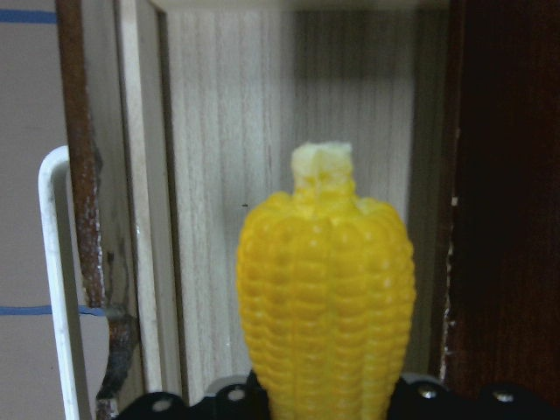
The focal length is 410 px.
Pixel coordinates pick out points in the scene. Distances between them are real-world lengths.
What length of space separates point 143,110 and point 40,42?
8.09 inches

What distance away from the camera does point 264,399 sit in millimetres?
112

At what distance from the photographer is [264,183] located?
0.742ft

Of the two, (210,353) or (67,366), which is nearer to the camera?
(67,366)

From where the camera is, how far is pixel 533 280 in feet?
0.496

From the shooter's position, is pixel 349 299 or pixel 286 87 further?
pixel 286 87

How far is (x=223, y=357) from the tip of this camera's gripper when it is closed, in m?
0.098

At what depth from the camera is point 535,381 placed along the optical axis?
6.23 inches

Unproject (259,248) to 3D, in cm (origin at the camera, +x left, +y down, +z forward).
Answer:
(0.6, 0.9, 10.1)

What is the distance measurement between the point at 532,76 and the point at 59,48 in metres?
0.166

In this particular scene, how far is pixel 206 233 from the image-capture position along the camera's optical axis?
229 mm

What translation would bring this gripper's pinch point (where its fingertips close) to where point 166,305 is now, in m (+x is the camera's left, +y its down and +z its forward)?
(0.073, -0.008, 0.053)

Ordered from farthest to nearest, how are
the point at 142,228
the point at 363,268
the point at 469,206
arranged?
the point at 142,228
the point at 469,206
the point at 363,268

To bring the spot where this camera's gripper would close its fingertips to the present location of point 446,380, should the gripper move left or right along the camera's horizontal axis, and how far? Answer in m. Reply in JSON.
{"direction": "right", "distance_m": 0.050}

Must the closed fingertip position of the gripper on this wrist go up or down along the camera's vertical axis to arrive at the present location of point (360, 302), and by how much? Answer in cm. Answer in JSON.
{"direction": "up", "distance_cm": 3.5}

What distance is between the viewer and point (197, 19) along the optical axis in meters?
0.208

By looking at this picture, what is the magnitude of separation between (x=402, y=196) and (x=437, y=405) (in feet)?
0.471

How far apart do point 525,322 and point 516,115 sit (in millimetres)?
77

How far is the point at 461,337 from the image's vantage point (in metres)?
0.153

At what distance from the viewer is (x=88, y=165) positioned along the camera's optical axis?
152mm

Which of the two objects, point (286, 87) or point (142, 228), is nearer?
point (142, 228)

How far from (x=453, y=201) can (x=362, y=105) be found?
97mm

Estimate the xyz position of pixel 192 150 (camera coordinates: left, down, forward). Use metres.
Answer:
(0.048, -0.033, 0.219)

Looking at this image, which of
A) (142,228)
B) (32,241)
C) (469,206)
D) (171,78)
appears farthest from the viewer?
(32,241)

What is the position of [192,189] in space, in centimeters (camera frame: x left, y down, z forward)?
(4.9, -1.2, 22.3)

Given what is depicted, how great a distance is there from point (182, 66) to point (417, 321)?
0.168m

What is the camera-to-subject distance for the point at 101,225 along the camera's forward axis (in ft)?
0.519
